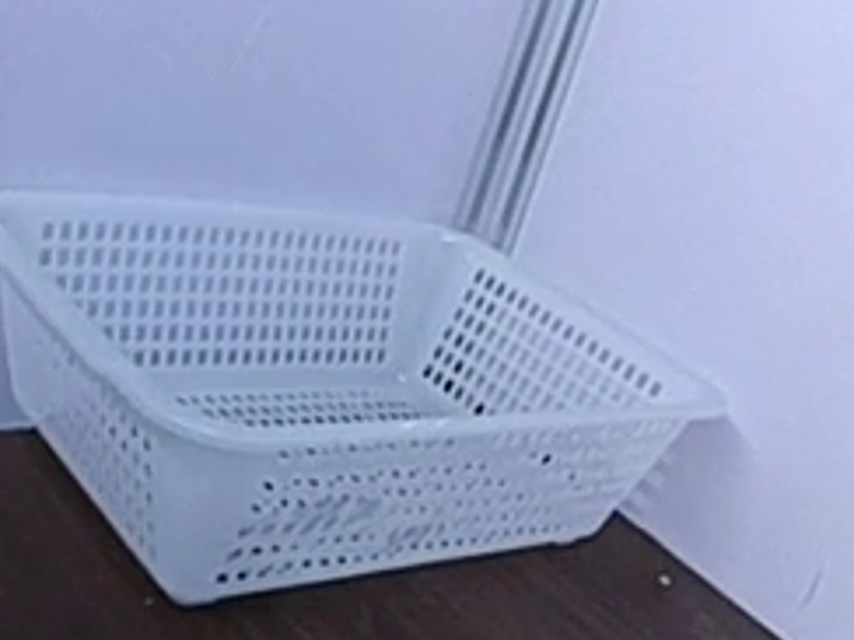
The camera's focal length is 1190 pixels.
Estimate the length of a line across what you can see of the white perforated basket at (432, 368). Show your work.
Real span ≈ 32.8 cm
Opposite edges: (16, 393), (681, 426)
Apparent span = √((681 - 16)² + (426 - 393)²) = 666 px
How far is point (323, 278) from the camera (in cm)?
72.1
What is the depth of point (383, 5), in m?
0.66
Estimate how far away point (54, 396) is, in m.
0.53
